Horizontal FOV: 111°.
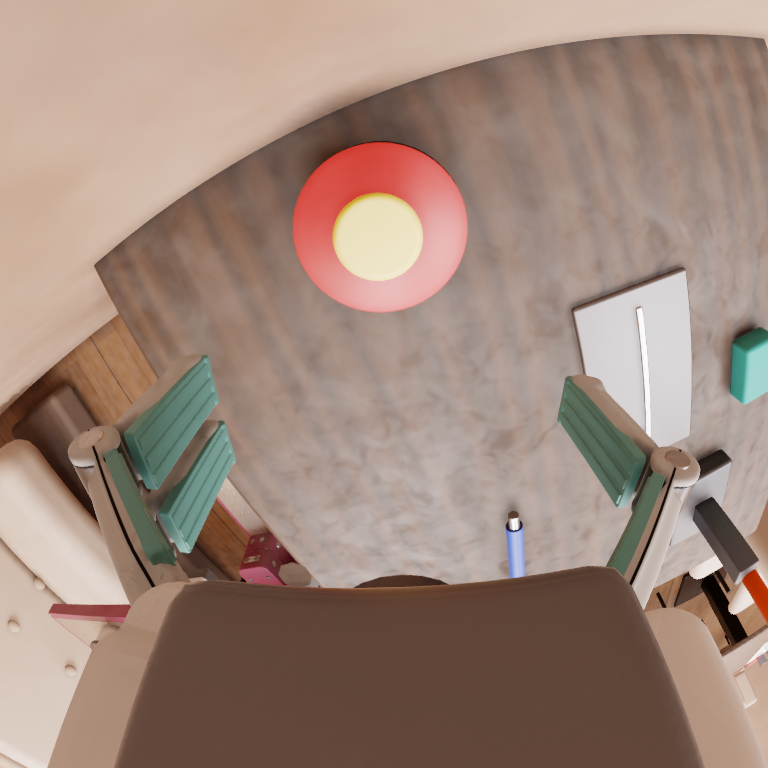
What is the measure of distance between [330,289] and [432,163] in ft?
0.331

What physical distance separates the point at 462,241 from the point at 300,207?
10.1 cm

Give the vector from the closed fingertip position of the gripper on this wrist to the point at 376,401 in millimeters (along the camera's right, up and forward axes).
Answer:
(-10, -10, 245)

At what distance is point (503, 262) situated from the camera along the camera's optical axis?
12.37 inches

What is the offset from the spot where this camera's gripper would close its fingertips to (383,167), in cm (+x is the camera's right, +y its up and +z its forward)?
(-0.3, 13.3, 7.3)

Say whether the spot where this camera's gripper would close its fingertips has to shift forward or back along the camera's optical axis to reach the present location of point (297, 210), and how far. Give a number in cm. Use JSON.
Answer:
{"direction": "forward", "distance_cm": 8.9}

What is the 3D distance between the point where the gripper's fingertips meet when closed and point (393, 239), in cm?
9.0

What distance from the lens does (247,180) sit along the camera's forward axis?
11.17 inches

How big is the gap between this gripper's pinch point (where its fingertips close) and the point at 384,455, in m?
0.282

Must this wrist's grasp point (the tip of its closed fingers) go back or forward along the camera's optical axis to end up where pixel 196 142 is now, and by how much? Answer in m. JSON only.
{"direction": "forward", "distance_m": 0.053}

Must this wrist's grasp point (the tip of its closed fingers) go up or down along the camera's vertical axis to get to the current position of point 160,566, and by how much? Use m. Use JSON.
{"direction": "down", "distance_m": 0.023}

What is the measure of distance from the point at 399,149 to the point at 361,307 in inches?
4.04

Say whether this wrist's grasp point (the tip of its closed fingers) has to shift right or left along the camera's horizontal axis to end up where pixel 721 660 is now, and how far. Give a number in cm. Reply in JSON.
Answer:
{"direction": "right", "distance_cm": 3.8}

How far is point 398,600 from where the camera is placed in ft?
0.068

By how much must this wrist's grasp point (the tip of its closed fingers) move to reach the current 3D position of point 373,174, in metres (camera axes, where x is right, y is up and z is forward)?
(-0.009, 0.128, 0.075)

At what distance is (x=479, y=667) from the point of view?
0.016 metres

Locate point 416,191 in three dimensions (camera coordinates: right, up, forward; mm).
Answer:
(19, 112, 211)

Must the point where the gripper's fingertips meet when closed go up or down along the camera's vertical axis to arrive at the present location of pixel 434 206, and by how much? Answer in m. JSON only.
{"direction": "up", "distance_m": 0.112}

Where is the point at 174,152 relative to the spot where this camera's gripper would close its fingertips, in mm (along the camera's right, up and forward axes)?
(-125, 142, 48)

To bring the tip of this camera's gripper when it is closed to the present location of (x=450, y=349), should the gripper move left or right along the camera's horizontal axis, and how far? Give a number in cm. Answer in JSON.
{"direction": "right", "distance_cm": 5.7}
